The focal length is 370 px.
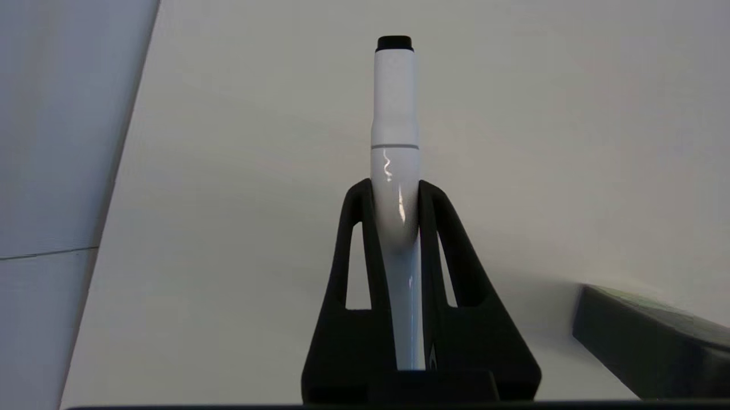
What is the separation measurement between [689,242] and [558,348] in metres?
0.102

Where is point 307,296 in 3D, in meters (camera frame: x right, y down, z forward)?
(-0.045, 0.061, 0.261)

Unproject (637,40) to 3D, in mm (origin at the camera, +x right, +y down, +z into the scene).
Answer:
(167, -107, 228)

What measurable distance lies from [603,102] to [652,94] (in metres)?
0.029

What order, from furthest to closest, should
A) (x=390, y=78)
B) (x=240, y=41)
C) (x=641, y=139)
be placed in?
1. (x=240, y=41)
2. (x=641, y=139)
3. (x=390, y=78)

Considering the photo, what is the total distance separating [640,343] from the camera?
0.147m

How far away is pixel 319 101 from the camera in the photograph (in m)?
0.261

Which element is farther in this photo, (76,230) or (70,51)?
(76,230)

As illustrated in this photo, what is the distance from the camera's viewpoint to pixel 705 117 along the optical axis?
221 mm

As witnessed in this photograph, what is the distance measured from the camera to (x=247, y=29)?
0.886ft

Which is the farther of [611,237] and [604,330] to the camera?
[611,237]

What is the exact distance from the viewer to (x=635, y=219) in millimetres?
226

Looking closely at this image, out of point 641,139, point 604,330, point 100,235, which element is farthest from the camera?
point 100,235

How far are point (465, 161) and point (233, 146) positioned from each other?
0.167 m

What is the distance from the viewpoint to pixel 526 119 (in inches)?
9.37

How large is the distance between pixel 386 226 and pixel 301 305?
0.556 ft

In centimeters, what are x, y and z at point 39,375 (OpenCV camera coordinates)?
(-25.7, 12.9, 28.3)

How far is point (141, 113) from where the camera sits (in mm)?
284

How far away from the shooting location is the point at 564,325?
0.764ft

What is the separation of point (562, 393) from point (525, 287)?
71 millimetres

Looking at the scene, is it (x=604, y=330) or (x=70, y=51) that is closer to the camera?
(x=604, y=330)

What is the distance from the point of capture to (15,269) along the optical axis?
24.9 centimetres

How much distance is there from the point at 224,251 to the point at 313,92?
0.437 feet
